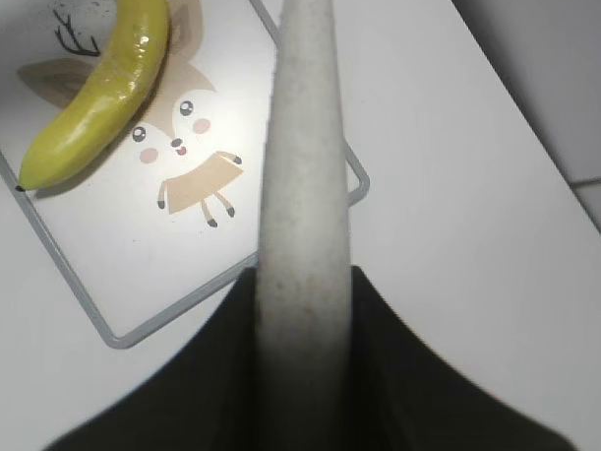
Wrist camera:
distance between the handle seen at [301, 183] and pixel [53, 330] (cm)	32
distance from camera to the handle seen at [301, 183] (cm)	9
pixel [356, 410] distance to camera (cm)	9
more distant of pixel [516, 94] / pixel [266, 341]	pixel [516, 94]
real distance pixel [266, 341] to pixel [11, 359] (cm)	32
